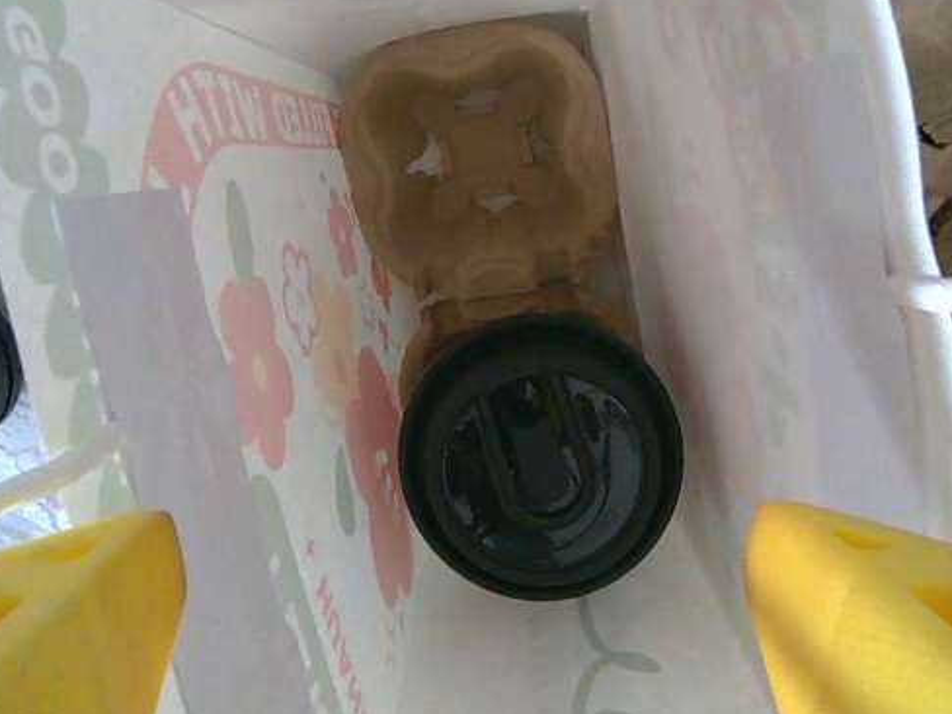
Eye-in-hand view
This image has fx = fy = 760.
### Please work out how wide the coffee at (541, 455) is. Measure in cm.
8.6 cm

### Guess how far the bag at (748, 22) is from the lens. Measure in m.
0.129 m

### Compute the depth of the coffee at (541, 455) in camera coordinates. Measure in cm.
22.8 cm

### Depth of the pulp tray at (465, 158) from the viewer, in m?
0.340 m

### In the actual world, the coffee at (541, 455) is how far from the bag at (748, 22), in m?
0.143 m

